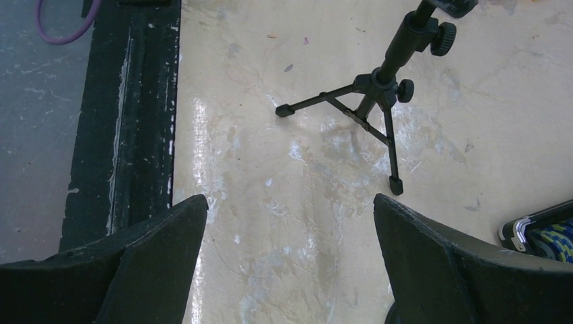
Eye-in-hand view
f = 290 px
The forward offset of the tripod @ (x=420, y=34) from the gripper's fingertips along the approach axis is 11.4 centimeters.
I need to move sideways to line up with the tripod @ (x=420, y=34), and the move is 8.8 centimeters right.
